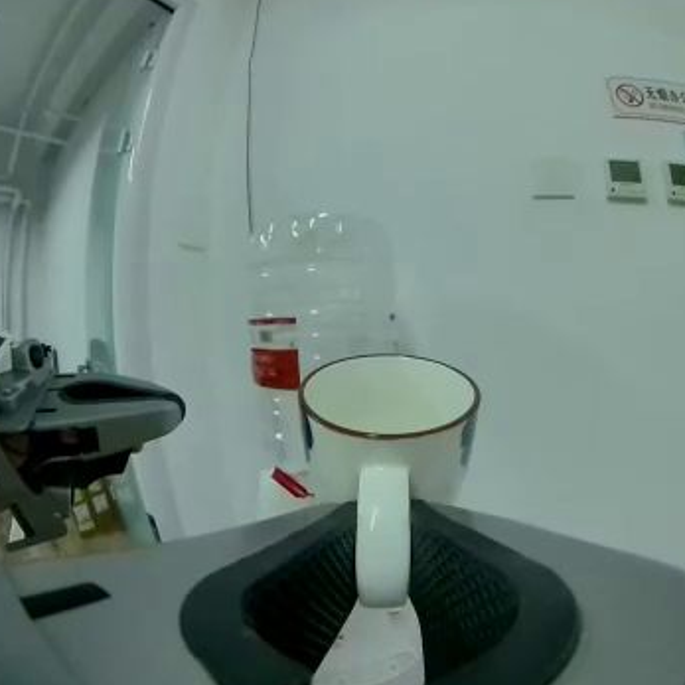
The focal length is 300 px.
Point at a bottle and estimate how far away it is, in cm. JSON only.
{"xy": [301, 336], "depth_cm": 38.1}
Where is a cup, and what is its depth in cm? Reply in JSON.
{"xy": [387, 415], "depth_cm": 13.3}
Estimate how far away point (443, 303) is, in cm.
60.4
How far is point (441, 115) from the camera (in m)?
0.553
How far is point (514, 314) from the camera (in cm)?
55.4
